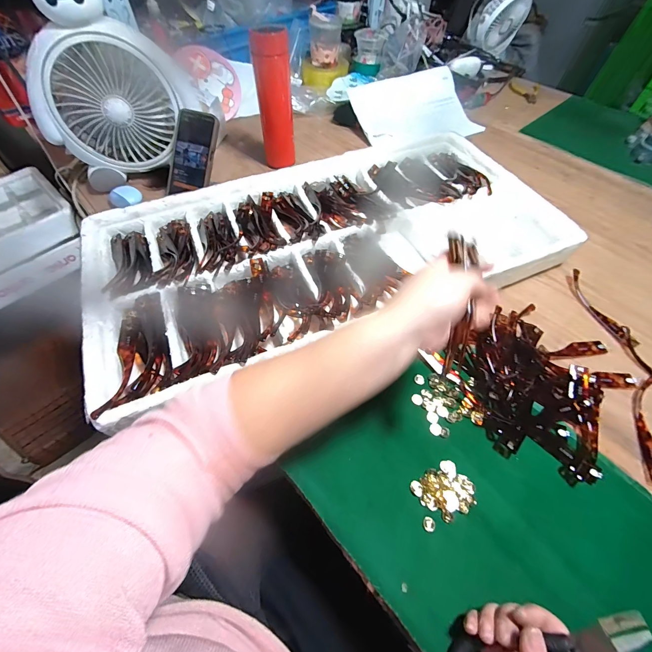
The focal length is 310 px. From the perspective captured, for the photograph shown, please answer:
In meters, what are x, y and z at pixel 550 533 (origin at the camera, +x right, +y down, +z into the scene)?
(0.233, 0.215, 0.330)

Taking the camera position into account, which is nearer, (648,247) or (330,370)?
(330,370)

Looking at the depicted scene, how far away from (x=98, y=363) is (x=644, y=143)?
3.675 feet

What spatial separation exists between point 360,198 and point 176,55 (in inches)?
23.43

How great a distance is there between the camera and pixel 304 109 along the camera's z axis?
76.9cm

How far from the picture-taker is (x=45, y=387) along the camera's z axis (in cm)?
75.3

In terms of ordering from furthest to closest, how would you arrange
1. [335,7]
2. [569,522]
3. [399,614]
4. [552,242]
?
[335,7], [552,242], [569,522], [399,614]

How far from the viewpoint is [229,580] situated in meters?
0.35

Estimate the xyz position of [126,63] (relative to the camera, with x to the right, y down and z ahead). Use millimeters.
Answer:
(-332, -435, 491)

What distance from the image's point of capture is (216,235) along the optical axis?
50.0 centimetres

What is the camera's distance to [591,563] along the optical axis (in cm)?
31.3

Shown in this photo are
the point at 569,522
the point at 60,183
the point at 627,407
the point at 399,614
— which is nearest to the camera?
the point at 399,614

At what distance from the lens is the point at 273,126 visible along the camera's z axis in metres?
0.59

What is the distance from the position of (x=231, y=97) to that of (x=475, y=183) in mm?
634

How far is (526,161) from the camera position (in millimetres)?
708

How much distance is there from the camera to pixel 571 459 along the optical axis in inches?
13.99

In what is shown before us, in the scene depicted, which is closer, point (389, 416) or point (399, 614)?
point (399, 614)

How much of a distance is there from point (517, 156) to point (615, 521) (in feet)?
2.37

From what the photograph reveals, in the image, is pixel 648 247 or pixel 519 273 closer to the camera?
pixel 519 273

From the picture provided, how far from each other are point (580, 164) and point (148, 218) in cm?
92.2

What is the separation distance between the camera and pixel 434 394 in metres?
0.40

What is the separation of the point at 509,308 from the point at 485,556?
0.32 metres

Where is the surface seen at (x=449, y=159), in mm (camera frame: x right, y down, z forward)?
(243, -330, 608)
